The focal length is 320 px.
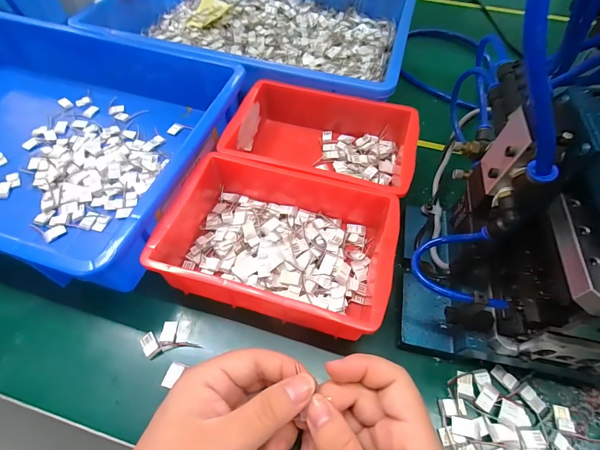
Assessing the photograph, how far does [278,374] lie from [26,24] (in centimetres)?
55.0

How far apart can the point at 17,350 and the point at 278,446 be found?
0.239 meters

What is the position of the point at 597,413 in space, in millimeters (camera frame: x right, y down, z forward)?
(237, 150, 257)

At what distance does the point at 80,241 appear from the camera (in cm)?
32.0

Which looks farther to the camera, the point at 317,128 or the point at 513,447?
the point at 317,128

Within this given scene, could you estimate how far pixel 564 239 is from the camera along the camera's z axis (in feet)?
0.624

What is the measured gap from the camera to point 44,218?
332mm

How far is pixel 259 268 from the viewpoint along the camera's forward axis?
302 millimetres

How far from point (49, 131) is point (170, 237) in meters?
0.238

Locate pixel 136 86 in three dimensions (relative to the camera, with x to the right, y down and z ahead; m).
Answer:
(-0.229, -0.194, 0.451)

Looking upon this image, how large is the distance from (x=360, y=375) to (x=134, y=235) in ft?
0.655

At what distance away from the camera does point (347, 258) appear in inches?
12.41

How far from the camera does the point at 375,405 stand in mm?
205

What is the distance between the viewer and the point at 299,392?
0.196 meters

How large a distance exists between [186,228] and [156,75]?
275mm

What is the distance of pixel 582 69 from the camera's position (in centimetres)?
19.7

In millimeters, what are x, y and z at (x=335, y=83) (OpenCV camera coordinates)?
(42, -167, 380)

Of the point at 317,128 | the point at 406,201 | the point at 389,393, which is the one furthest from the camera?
the point at 317,128

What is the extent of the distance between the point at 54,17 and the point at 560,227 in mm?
685

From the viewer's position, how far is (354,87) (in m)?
0.375

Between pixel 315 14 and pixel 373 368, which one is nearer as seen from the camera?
pixel 373 368

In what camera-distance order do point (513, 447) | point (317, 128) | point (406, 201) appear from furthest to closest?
point (317, 128)
point (406, 201)
point (513, 447)

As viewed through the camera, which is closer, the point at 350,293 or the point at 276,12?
the point at 350,293
